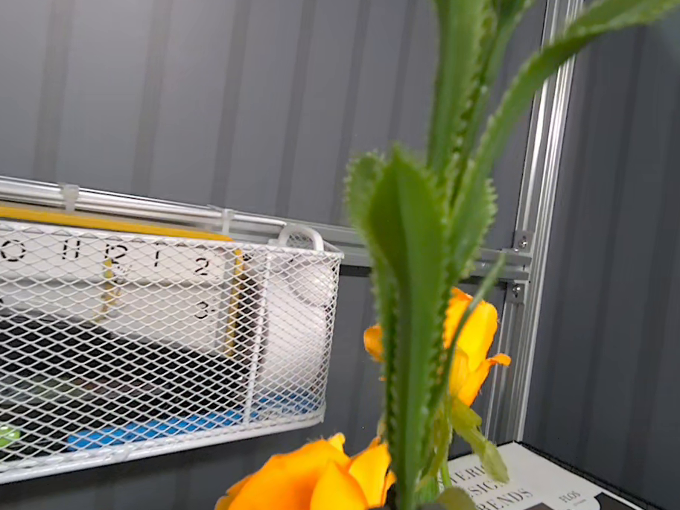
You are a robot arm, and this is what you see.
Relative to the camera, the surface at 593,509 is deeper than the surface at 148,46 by 7.5 cm.
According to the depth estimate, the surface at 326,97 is 44.1 cm from the camera.
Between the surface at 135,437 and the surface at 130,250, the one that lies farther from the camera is the surface at 130,250.
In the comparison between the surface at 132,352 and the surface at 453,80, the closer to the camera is the surface at 453,80.
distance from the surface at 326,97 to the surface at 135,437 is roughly 29.2 cm
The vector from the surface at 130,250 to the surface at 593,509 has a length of 43.2 cm.
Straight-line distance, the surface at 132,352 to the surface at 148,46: 19.9 cm.
